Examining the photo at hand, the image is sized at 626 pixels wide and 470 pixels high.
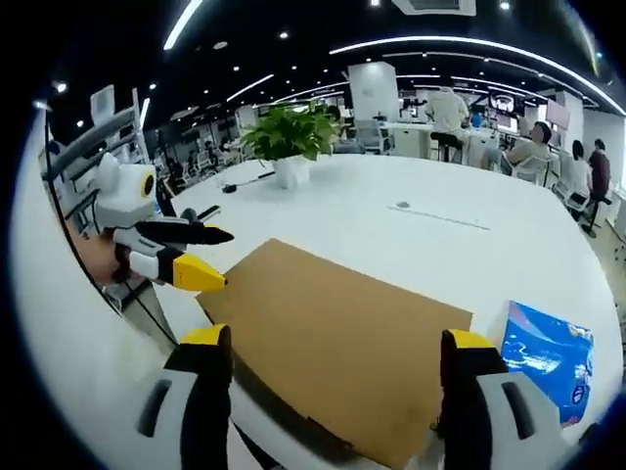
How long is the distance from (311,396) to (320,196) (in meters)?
0.627

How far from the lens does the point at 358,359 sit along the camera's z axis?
0.148 meters

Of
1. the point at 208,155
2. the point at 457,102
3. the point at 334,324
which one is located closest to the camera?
the point at 334,324

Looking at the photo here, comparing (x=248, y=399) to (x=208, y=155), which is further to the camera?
(x=208, y=155)

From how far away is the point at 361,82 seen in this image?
411.6 cm

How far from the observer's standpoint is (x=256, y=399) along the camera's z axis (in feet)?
0.628

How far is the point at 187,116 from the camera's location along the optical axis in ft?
13.059

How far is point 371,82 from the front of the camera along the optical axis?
4.036 meters

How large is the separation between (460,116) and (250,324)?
9.092 ft

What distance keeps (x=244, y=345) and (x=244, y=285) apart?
8.9cm

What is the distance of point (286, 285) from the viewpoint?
0.770 feet

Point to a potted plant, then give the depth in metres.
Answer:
[289,132], 0.658 metres

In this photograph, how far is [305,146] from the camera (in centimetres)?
68.6

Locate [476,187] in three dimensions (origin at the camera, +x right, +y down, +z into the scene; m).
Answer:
(0.549, -0.192, 0.609)

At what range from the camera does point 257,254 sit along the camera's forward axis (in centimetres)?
29.4

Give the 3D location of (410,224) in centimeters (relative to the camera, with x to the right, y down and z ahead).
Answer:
(19.4, -3.4, 47.0)

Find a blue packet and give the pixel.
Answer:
[548, 343]

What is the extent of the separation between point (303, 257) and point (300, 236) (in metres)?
0.224

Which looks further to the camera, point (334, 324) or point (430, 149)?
point (430, 149)
